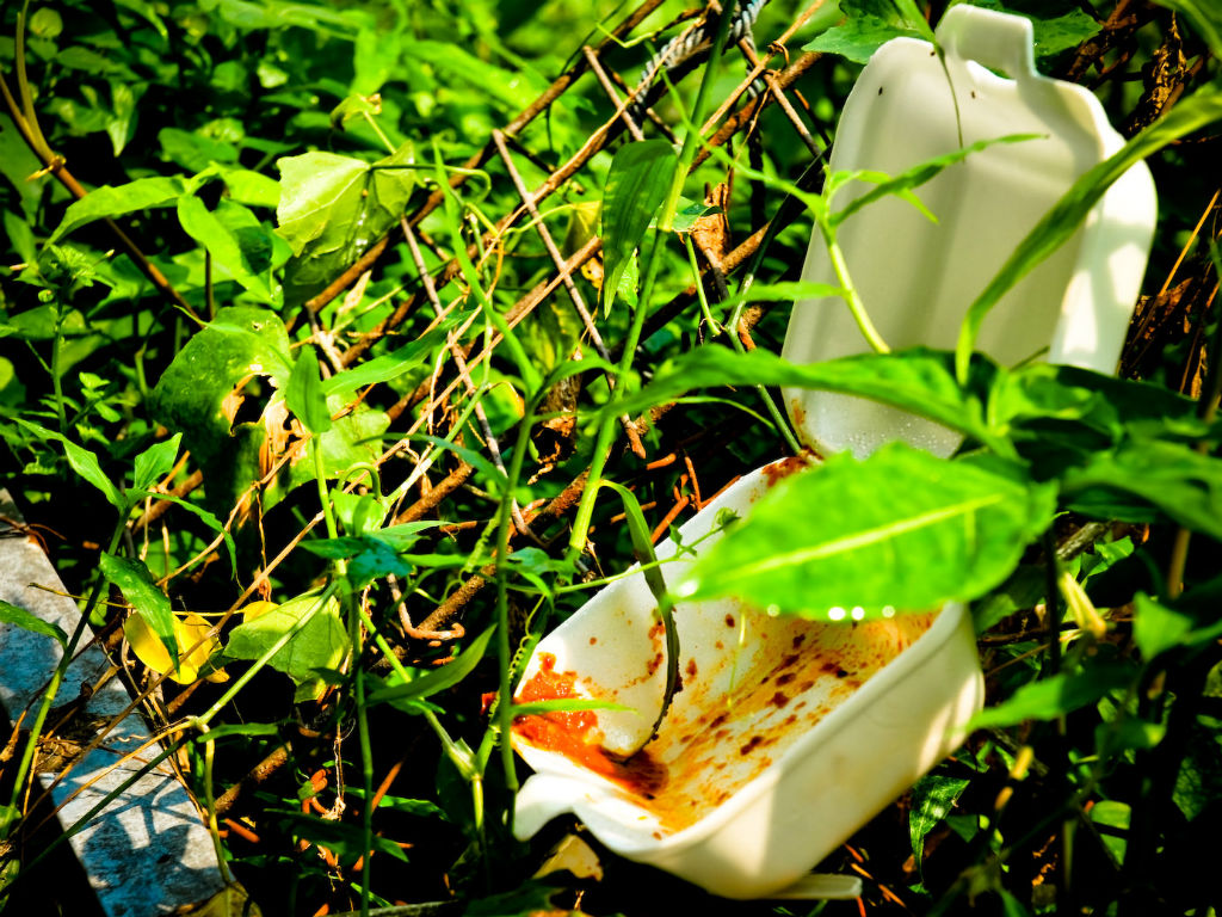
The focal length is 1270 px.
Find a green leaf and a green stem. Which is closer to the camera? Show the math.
Green leaf: pixel (844, 376), depth ≈ 33.8 cm
Green stem: pixel (59, 674), depth ≈ 53.1 cm
Depths: 33.8 < 53.1
Answer: green leaf
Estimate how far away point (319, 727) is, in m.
0.566
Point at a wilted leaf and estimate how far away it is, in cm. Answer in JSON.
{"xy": [631, 204], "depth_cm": 49.3}
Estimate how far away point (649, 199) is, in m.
0.489
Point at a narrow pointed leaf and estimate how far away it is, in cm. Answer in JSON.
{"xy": [877, 539], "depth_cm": 31.5}
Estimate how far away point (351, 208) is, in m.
0.658
